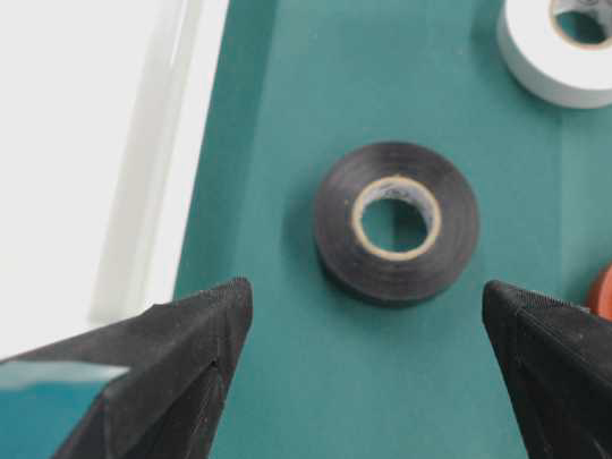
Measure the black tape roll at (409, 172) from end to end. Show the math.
Physical size ≈ 6.8 cm
Edges: (315, 223), (478, 223)
Apparent size = 478 − 315 = 163 px
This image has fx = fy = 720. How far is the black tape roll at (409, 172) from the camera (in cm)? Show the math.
Depth = focal length × physical size / apparent size = 720 × 6.8 / 163 = 30.0 cm
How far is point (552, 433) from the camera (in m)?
0.13
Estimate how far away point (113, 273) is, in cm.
30.3
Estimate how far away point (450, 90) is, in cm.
33.7
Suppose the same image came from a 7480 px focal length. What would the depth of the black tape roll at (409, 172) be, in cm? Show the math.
Depth = focal length × physical size / apparent size = 7480 × 6.8 / 163 = 312.0 cm
